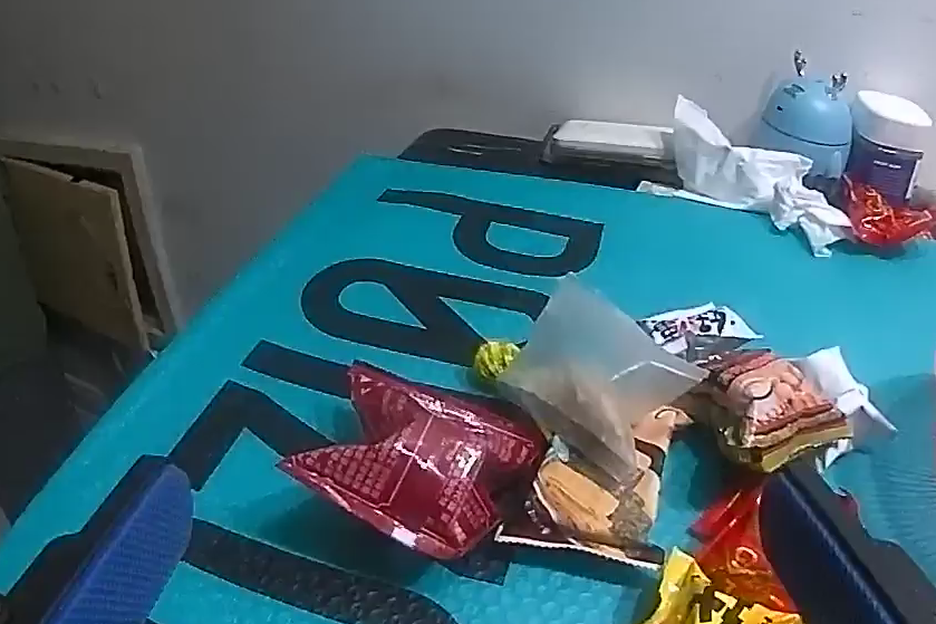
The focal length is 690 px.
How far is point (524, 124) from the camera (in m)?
0.669
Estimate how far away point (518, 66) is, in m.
0.640
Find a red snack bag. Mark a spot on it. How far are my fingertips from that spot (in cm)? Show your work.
Where the fingertips would meet: pixel (466, 444), depth: about 13.1 cm
Red snack bag: pixel (413, 486), depth: about 24.9 cm
Forward = object depth - fingertip depth = 24.9 - 13.1 = 11.8 cm
Right of the fingertips: about -2.0 cm
Down from the fingertips: about 4.8 cm
Total distance = sqrt(forward^2 + right^2 + down^2) = sqrt(11.8^2 + (-2.0)^2 + 4.8^2) = 12.9 cm
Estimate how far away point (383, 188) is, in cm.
54.7
